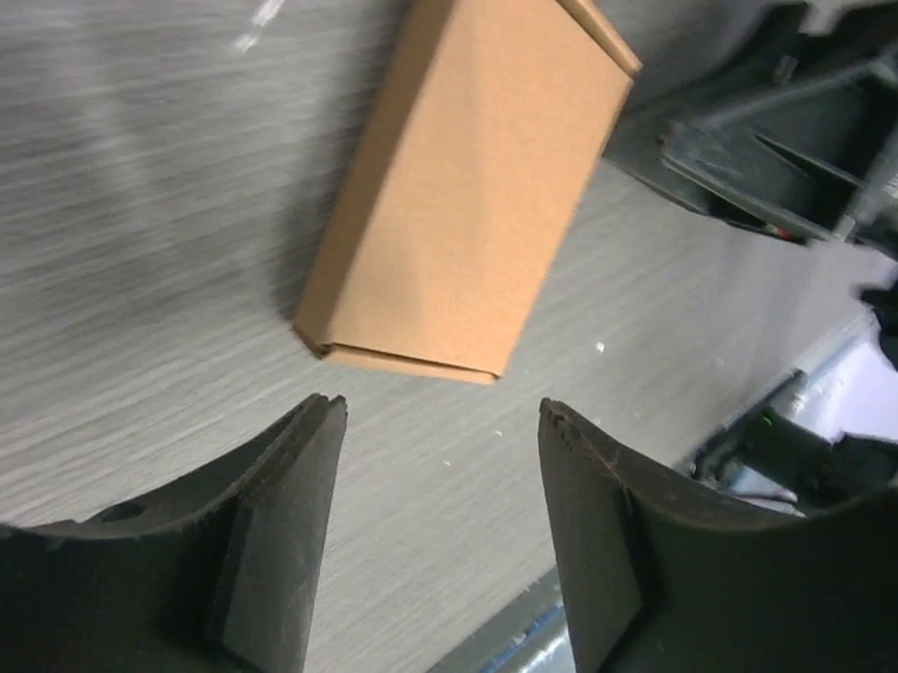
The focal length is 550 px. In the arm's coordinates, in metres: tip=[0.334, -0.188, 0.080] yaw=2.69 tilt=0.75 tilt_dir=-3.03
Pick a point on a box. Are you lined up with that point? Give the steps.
Box: at (503, 91)
Spot straight below the gripper: (358, 347)
Gap right in the image ≈ 0.056 m
Gap up in the image ≈ 0.073 m
Image right, in the arm's axes = (cos(yaw), sin(yaw)) = (cos(2.69), sin(2.69)) = (-0.900, 0.436)
Image up, in the arm's axes = (-sin(yaw), cos(yaw)) = (-0.436, -0.900)
Move = gap right × image right + gap up × image up = 0.056 × (-0.900, 0.436) + 0.073 × (-0.436, -0.900) = (-0.082, -0.041) m
Target = tip + move = (0.334, -0.188) + (-0.082, -0.041) = (0.252, -0.229) m
Distance to move = √((-0.082)² + (-0.041)²) = 0.092 m
Lined up (within 0.02 m)? 0.092 ≥ 0.02, so no
